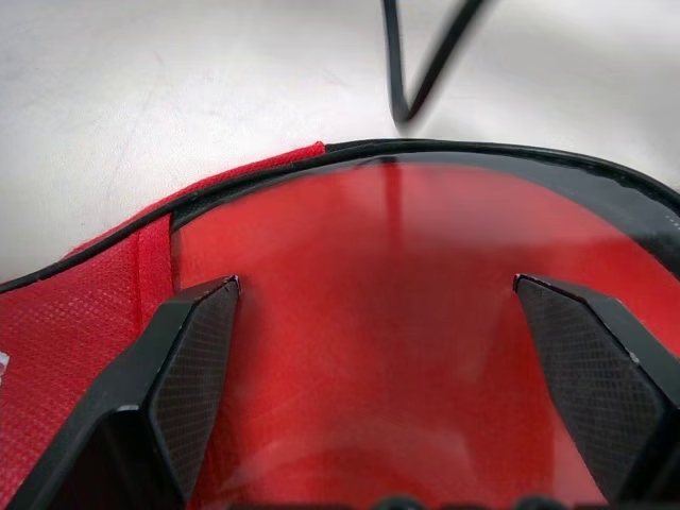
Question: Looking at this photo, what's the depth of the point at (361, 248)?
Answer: ~11.3 cm

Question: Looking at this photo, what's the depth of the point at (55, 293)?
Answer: ~9.8 cm

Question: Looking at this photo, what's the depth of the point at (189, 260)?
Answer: ~10.6 cm

